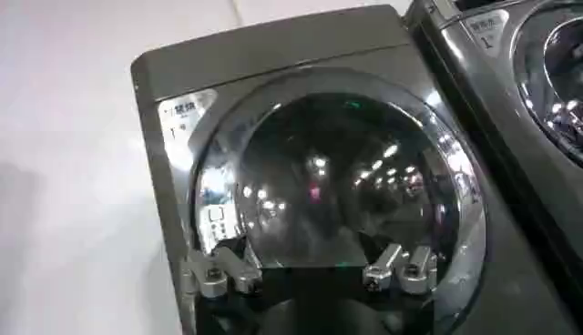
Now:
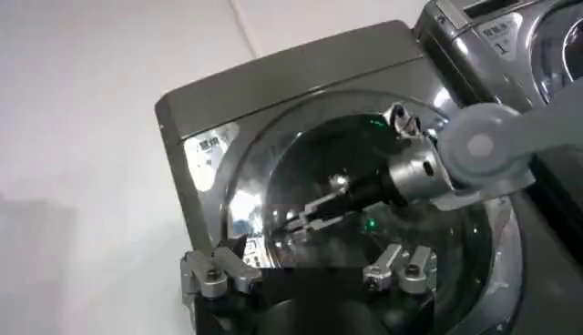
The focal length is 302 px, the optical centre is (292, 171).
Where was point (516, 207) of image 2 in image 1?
[486, 197]
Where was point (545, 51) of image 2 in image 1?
[528, 50]
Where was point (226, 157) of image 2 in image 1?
[201, 123]
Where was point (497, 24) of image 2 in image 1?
[485, 18]
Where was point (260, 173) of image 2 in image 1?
[234, 143]
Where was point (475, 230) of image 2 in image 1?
[444, 216]
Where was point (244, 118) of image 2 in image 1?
[224, 86]
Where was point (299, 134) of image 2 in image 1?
[276, 106]
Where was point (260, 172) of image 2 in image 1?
[234, 142]
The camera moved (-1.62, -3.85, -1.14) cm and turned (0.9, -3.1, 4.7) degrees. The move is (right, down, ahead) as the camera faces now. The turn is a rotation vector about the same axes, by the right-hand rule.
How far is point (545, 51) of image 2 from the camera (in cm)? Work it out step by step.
Match in image 1: (528, 50)
Lens distortion: small
Without the rotation = (528, 50) rotated by (-0.9, 3.1, -4.7) degrees = (543, 30)
Disparity in y = 30 - 51 = -21 px
Pixels from centre = 30 - 171 = -141 px
Depth = (focal length * move down - pixels from centre * move ahead) / disparity = (302 * (-3.85) - (-141) * (-1.14)) / (-21) = (-1162.7 - 160.74) / (-21) = -1323.44 / (-21) = 63.0 cm
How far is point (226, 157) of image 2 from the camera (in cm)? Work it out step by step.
Match in image 1: (201, 123)
Lens distortion: small
Without the rotation = (201, 123) rotated by (-0.9, 3.1, -4.7) degrees = (215, 135)
Disparity in y = 135 - 157 = -22 px
Pixels from centre = 135 - 171 = -36 px
Depth = (focal length * move down - pixels from centre * move ahead) / disparity = (302 * (-3.85) - (-36) * (-1.14)) / (-22) = (-1162.7 - 41.04) / (-22) = -1203.74 / (-22) = 54.7 cm
